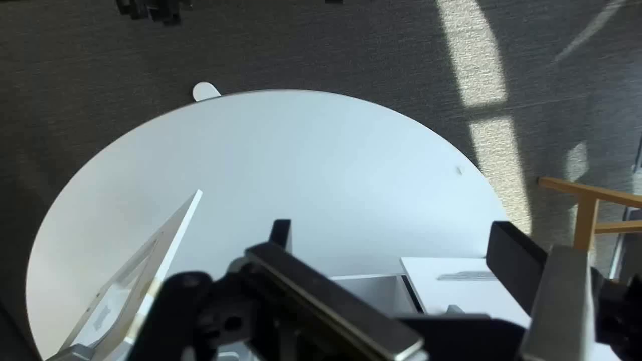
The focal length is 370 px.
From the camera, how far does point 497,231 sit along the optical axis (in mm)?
155

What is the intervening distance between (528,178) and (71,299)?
1.521 m

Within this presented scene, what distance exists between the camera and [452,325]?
91 mm

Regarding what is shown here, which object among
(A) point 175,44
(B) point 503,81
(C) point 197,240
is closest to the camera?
(C) point 197,240

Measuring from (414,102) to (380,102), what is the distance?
0.393 feet

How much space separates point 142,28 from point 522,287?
136.3 cm

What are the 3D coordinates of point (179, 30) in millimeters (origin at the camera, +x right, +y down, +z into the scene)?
(-467, -497, 1203)

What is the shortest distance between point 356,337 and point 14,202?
172.1 centimetres

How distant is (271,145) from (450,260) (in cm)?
36.9

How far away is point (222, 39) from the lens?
121.5cm

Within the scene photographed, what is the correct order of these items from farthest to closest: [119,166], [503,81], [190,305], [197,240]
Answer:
[503,81], [197,240], [119,166], [190,305]

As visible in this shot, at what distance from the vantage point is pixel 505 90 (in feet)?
4.339

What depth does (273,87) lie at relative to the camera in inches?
50.17

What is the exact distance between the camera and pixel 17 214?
137.5cm

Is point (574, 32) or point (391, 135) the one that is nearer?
point (391, 135)

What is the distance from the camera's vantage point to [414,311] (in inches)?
22.73

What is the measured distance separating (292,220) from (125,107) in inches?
36.81

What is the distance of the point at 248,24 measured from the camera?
120.3 centimetres

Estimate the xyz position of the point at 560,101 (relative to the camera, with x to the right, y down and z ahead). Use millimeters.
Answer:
(870, -296, 1350)

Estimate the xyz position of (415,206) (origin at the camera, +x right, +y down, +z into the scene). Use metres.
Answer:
(0.168, 0.045, 0.671)

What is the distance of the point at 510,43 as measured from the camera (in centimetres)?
126.0

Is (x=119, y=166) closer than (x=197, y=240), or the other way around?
(x=119, y=166)

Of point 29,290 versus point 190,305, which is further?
point 29,290
